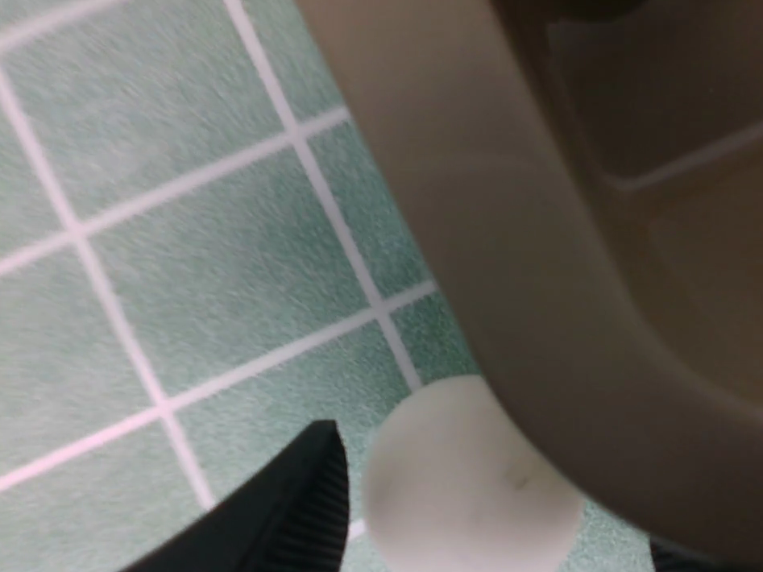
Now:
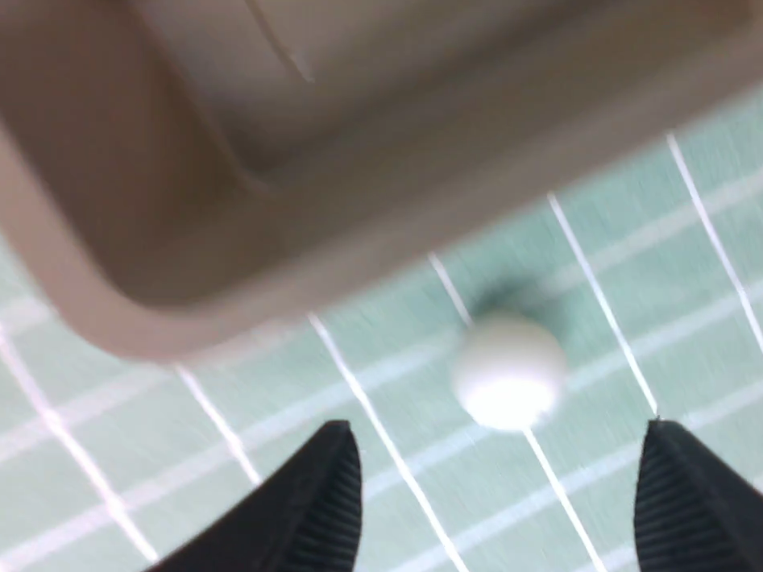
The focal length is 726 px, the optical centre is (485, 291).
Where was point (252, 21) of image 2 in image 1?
out of view
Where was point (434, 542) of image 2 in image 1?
out of view
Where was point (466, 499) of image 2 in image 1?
out of view
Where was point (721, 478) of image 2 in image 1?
on the gripper
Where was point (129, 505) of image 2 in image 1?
out of view
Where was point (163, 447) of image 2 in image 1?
out of view
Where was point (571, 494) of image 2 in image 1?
out of view
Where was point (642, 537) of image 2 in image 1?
on the gripper
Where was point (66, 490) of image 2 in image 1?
out of view
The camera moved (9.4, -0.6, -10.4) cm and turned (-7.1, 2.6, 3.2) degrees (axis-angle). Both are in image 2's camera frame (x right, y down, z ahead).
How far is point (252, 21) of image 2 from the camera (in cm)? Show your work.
Same point in image 1: out of view, so can't triangulate
Estimated depth ≈ 24.1 cm
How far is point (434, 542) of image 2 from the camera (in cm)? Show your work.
Same point in image 1: out of view, so can't triangulate
Estimated depth ≈ 28.3 cm
